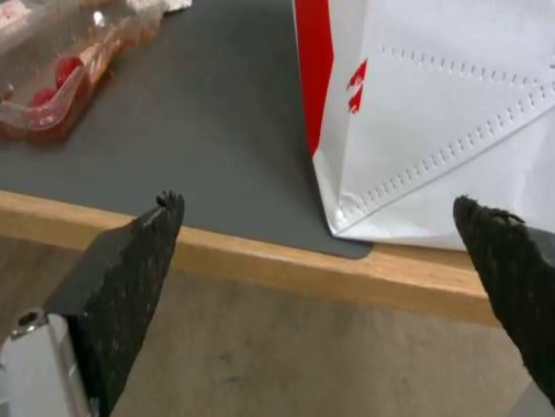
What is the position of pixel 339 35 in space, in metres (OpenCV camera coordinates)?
(0.034, -0.070, 0.176)

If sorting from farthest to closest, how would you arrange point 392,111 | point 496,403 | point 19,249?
point 19,249
point 496,403
point 392,111

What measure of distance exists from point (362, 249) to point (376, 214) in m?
0.020

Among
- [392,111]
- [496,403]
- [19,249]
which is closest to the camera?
[392,111]

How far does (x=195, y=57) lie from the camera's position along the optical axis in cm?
38.5

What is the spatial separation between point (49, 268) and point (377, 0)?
1.316 metres

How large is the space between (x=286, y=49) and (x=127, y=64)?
0.586ft

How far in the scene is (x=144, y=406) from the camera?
87.4 centimetres

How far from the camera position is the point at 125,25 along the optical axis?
358 mm

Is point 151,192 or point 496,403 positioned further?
point 496,403

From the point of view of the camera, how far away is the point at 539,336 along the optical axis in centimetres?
8.4

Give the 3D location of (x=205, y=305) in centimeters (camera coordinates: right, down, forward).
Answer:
(-22.6, 23.0, 106.6)

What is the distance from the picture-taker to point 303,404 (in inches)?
35.63

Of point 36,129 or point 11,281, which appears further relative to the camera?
point 11,281

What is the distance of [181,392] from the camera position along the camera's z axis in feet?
2.952

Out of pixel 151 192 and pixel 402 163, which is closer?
pixel 402 163

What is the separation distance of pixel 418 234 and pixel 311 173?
91 mm

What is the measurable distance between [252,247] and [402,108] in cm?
11.1

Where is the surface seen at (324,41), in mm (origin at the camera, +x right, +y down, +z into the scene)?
(27, -72, 188)

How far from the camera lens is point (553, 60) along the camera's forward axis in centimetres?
14.8

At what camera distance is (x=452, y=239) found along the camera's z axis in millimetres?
199

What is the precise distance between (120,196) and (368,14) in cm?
19.8

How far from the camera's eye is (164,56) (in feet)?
1.255
